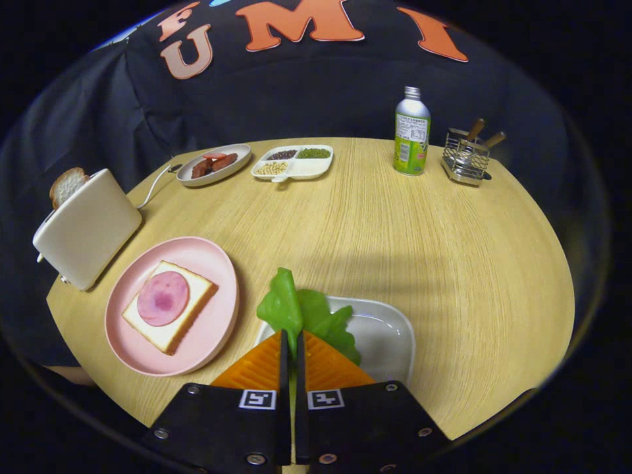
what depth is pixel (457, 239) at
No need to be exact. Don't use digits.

Twenty-four centimetres.

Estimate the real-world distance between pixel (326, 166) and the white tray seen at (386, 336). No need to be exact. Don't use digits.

Thirty-three centimetres.

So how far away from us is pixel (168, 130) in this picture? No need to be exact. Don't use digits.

Seventy-five centimetres.

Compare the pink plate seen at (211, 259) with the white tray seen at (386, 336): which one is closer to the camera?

The white tray.

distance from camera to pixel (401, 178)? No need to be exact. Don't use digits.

Thirty-five centimetres.

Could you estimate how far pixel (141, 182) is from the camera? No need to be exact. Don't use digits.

Fifty-five centimetres.

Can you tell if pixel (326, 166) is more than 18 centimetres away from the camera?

Yep.

